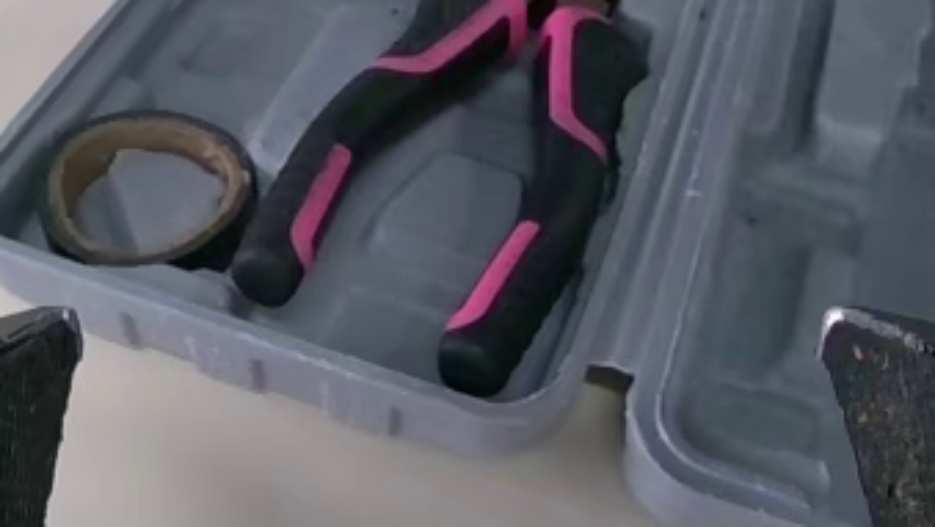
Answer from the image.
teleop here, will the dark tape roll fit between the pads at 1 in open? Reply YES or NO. NO.
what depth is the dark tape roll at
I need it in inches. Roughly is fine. Around 9 in.
